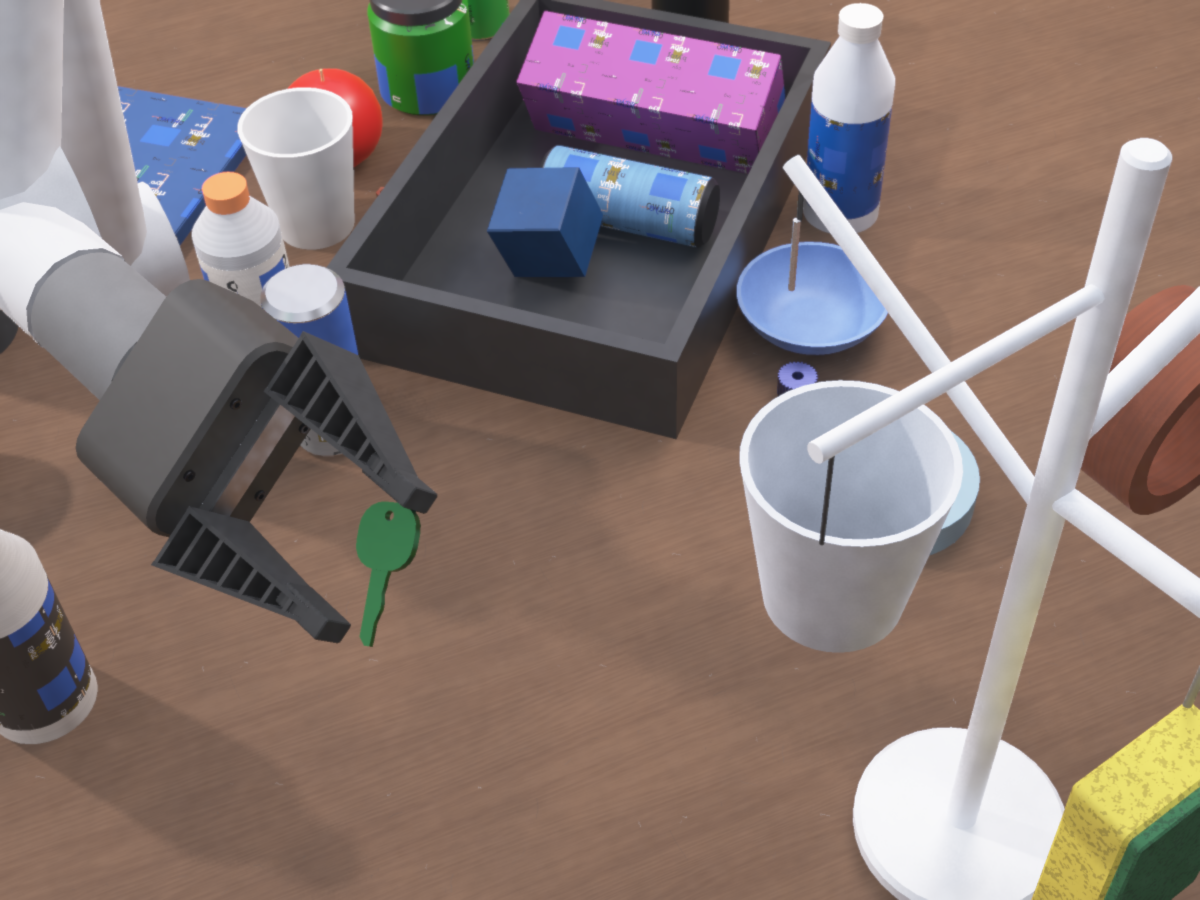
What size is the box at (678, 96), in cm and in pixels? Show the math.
Real size ~ 20.3 cm
Edges: (524, 64), (776, 117)
Size in the image = sqrt((776 - 524)**2 + (117 - 64)**2) = 258 px
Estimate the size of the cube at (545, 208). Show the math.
Real size ~ 7.9 cm
Edges: (545, 168), (545, 276)
Size in the image = 276 - 168 = 108 px
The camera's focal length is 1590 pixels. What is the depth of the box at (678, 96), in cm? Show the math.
Depth = focal length * real size / size in the image = 1590 * 20.3 / 258 = 125.1 cm
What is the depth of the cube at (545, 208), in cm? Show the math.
Depth = focal length * real size / size in the image = 1590 * 7.9 / 108 = 116.3 cm
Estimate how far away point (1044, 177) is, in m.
1.260
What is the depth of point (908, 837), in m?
0.867
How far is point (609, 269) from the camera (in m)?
1.199
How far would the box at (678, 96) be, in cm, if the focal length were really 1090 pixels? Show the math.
Depth = focal length * real size / size in the image = 1090 * 20.3 / 258 = 85.8 cm
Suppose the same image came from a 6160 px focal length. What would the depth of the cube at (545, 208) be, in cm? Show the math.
Depth = focal length * real size / size in the image = 6160 * 7.9 / 108 = 450.6 cm
